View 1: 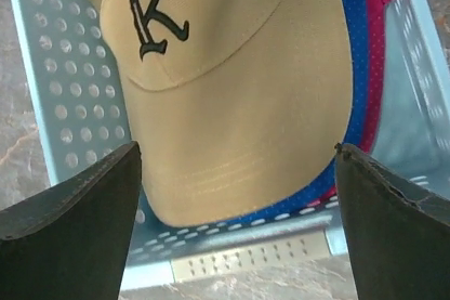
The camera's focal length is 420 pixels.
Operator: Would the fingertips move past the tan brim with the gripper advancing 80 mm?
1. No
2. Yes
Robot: 2
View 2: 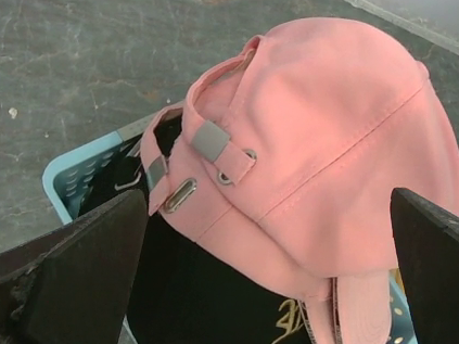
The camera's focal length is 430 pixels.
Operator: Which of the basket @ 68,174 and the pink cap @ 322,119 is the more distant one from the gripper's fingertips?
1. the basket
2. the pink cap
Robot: 1
